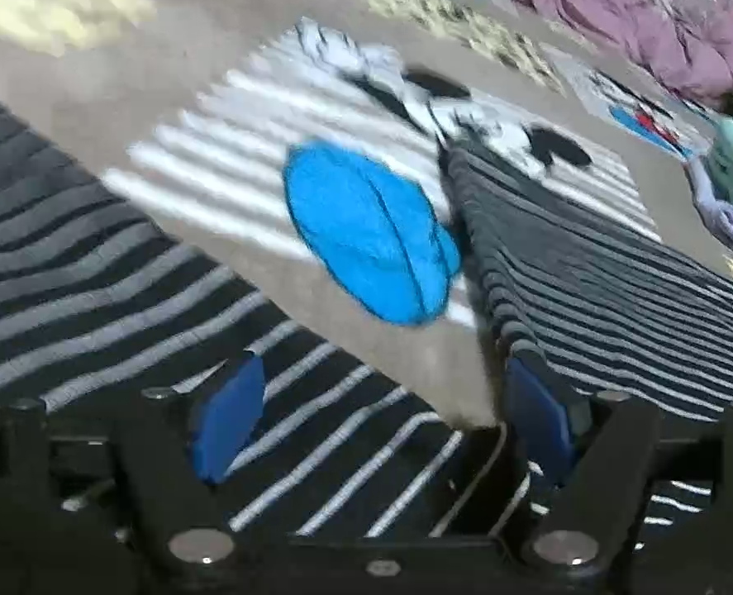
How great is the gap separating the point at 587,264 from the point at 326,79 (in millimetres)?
203

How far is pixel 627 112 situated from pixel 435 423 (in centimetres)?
69.0

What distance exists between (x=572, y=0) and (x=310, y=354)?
4.407 feet

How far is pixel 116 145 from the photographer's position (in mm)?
228

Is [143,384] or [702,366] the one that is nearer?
[143,384]

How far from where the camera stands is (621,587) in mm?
54

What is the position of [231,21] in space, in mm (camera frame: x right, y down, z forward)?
(-98, -195, 402)

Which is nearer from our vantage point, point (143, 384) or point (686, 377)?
point (143, 384)

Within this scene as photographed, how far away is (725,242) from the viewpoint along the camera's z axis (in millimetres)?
463

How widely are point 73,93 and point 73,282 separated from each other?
0.435 feet

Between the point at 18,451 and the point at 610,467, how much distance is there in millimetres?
84

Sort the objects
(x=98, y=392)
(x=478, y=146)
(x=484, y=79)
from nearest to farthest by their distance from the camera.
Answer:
1. (x=98, y=392)
2. (x=478, y=146)
3. (x=484, y=79)

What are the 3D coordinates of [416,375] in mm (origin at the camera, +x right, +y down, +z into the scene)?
(16, 25, 197)

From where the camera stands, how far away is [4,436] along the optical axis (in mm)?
81

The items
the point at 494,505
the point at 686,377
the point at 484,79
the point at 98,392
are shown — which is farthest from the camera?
the point at 484,79

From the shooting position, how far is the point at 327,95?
0.358 metres

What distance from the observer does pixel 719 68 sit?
4.005 feet

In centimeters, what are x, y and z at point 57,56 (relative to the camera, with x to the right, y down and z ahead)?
(-15.8, -11.7, 26.5)

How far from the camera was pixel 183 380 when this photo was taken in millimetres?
151

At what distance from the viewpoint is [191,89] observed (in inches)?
11.50

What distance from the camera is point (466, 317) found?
0.233 meters

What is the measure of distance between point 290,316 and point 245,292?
0.019 metres

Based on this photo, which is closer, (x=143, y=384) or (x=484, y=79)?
(x=143, y=384)
